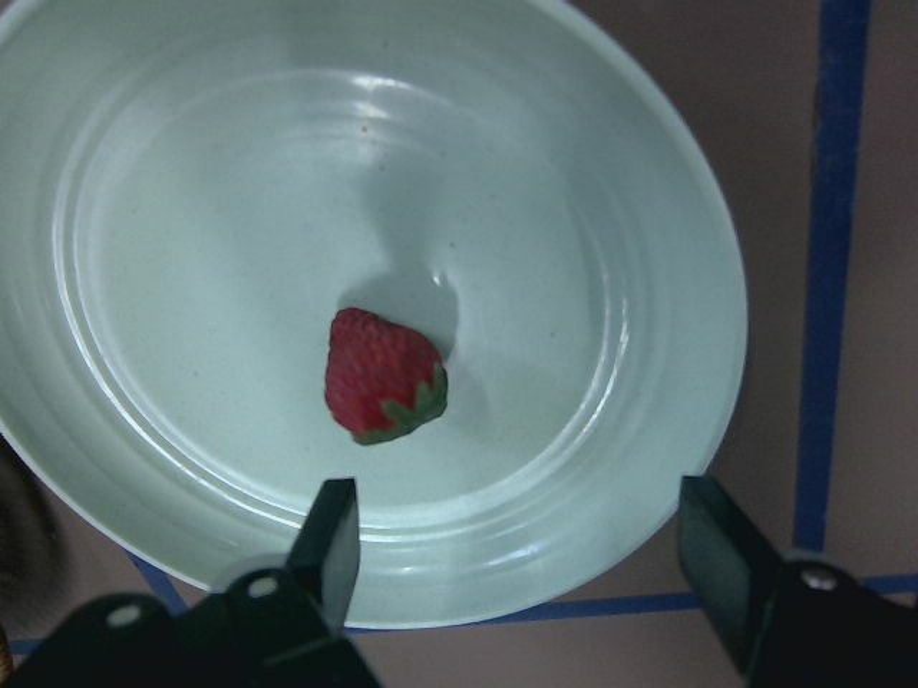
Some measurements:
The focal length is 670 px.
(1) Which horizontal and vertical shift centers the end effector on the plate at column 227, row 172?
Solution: left: 71 millimetres / up: 77 millimetres
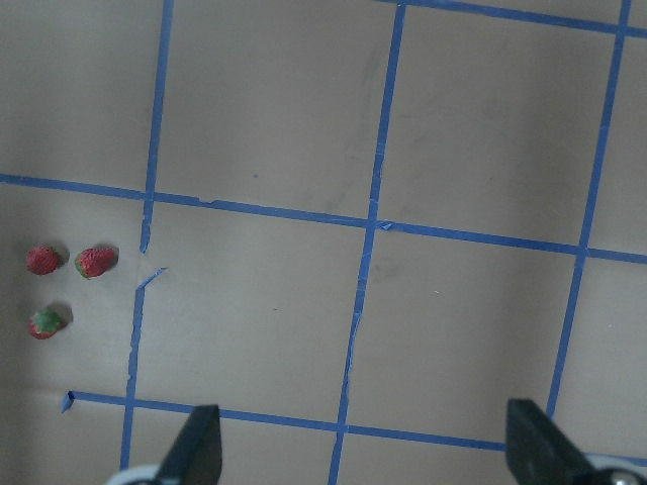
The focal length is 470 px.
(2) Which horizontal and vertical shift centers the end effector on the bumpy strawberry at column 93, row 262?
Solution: left: 258 millimetres / up: 4 millimetres
